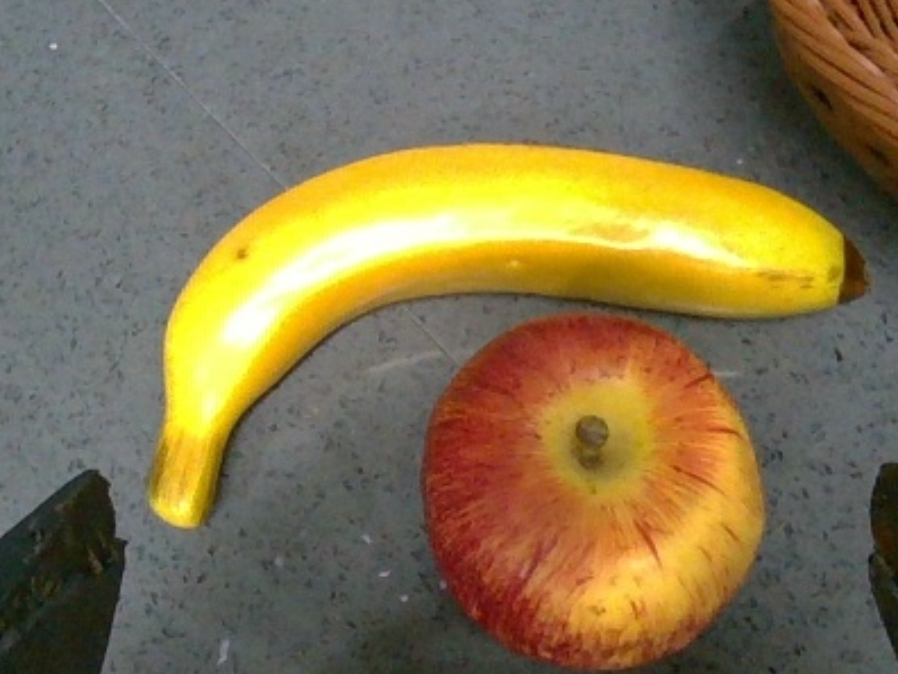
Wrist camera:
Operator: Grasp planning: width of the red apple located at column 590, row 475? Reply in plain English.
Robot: The real width of the red apple located at column 590, row 475 is roughly 6.5 centimeters.
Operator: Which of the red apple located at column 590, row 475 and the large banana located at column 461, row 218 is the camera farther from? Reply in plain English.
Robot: Of the red apple located at column 590, row 475 and the large banana located at column 461, row 218, the more remote from the camera is the large banana.
